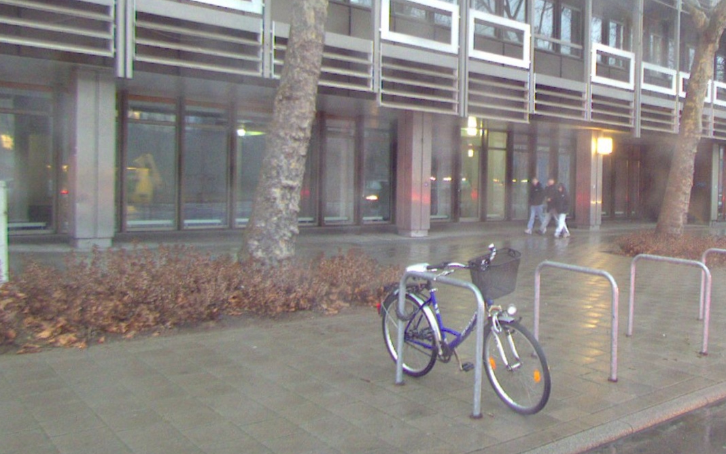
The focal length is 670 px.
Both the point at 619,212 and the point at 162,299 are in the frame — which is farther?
the point at 619,212

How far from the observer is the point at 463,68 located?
15.5 m

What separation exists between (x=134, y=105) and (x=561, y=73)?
11675 millimetres

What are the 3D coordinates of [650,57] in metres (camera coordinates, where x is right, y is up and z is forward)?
(9.99, 5.65, 22.11)

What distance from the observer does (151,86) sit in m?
15.4

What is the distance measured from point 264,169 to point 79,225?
546 centimetres

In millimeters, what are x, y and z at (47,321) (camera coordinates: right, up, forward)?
(-2878, -832, 6821)

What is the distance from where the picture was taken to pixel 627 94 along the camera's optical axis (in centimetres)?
1953

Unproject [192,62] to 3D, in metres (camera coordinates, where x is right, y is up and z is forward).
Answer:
(-2.88, 2.74, 12.13)

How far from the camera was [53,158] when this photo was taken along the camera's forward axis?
15.0 meters

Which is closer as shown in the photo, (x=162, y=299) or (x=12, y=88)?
(x=162, y=299)

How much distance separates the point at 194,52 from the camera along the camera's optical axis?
13.2 m

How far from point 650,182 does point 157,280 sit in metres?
24.7

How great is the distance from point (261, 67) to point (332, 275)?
616 centimetres

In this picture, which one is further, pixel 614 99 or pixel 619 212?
pixel 619 212

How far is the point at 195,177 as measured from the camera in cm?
2840

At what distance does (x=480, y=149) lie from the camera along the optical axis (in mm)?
22041

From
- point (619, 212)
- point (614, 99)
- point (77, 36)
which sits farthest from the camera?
point (619, 212)

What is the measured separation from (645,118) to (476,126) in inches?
234

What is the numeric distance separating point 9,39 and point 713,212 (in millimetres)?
23927

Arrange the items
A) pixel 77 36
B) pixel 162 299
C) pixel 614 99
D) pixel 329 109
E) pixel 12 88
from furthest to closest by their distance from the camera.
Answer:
pixel 614 99 > pixel 329 109 > pixel 12 88 > pixel 77 36 > pixel 162 299

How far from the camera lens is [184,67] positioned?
1313 cm

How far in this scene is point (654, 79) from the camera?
22240 mm
